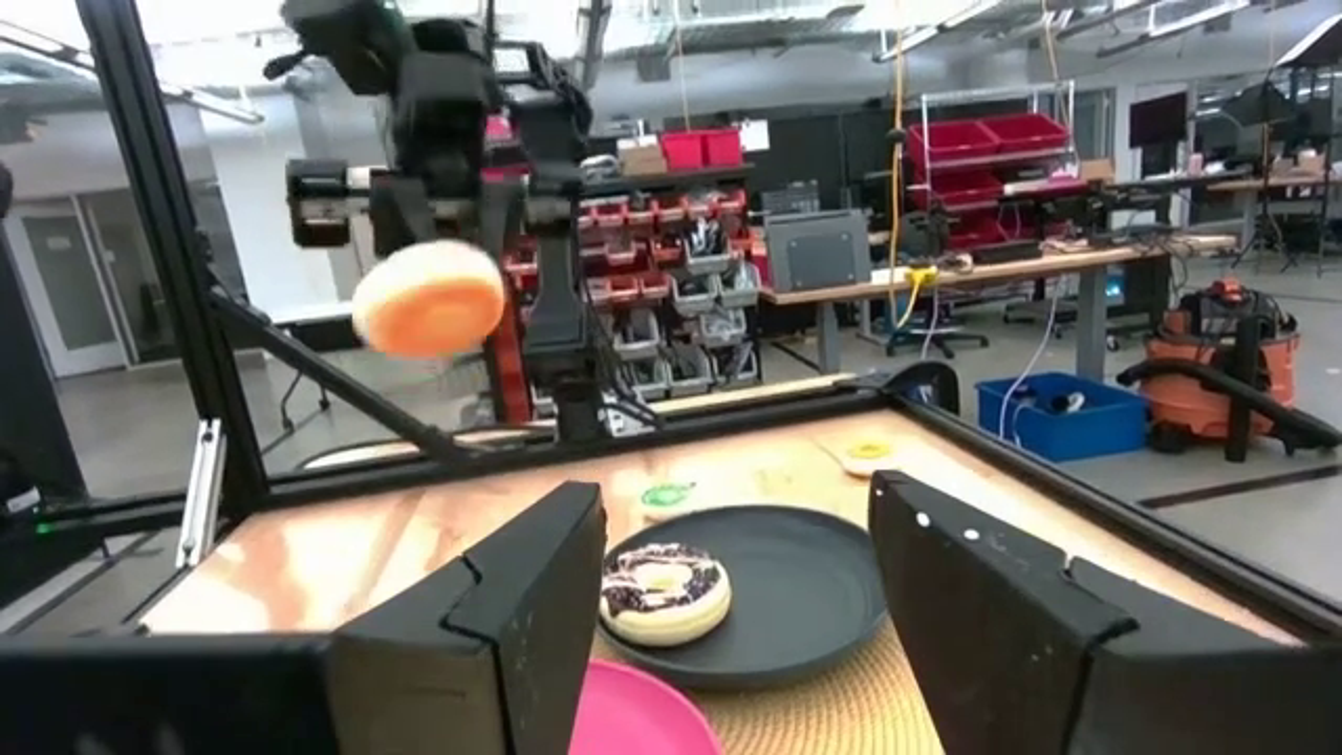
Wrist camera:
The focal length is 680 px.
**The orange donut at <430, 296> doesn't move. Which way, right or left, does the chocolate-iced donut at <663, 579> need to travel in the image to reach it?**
Left.

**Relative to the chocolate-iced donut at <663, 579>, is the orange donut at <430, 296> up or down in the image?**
Up.

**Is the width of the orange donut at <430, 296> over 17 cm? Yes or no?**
No.

